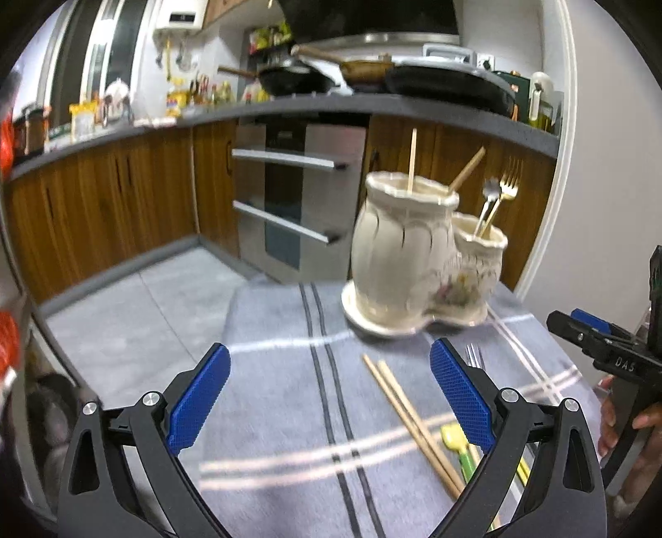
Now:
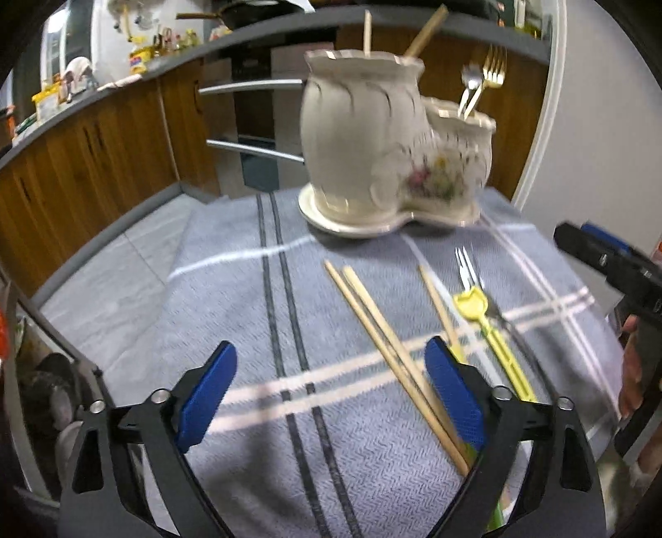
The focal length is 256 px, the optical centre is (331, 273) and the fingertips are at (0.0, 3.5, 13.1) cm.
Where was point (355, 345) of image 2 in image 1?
[388, 423]
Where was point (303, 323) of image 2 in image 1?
[348, 405]
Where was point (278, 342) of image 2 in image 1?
[329, 419]
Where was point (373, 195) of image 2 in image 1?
[407, 307]
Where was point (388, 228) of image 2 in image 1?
[414, 330]
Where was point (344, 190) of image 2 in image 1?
[384, 299]
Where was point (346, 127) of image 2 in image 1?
[396, 255]
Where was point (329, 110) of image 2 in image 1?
[384, 239]
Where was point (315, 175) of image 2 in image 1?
[363, 287]
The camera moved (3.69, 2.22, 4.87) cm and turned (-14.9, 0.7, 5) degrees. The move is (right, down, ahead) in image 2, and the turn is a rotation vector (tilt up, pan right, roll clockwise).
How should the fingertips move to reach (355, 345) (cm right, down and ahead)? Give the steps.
Same point in image 1: (388, 423)
Lens distortion: too large to triangulate
Depth by eye ≈ 15.4 cm
Right of the camera ≈ 1.5 cm
Down from the camera ≈ 4.5 cm
From the fingertips = (right, down, depth) - fingertips = (1.5, 4.5, 15.4) - (0.0, 3.5, 13.1) = (1.5, 1.0, 2.3) cm
Would the fingertips close on that exact spot? no
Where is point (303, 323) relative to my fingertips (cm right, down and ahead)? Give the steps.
Same point in image 1: (348, 405)
Lens distortion: too large to triangulate
Depth by eye ≈ 16.3 cm
Right of the camera = (x - centre x) × depth / focal length = (303 - 331) × 16.3 / 256 = -1.8 cm
Down from the camera = (y - centre y) × depth / focal length = (323 - 273) × 16.3 / 256 = 3.2 cm
From the fingertips = (right, down, depth) - fingertips = (-1.8, 3.2, 16.3) - (0.0, 3.5, 13.1) = (-1.8, -0.3, 3.2) cm
Would the fingertips close on that exact spot? no
